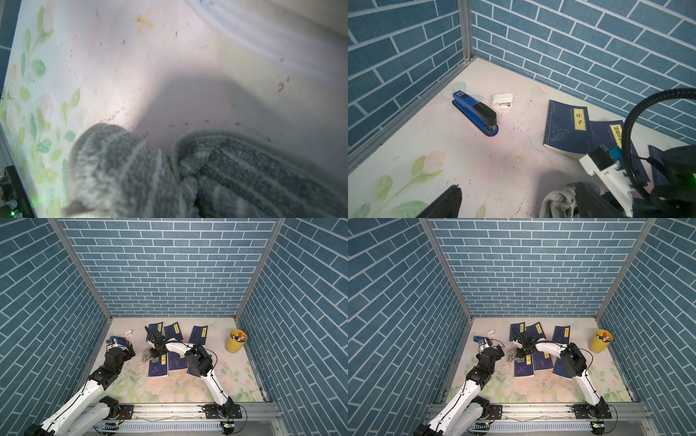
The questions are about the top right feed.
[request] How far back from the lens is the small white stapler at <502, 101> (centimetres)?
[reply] It's roughly 36.1 centimetres from the lens.
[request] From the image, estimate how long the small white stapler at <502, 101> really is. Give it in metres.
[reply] I make the small white stapler at <502, 101> about 0.062 metres.
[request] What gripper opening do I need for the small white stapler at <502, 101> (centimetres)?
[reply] I'd estimate 4.3 centimetres.
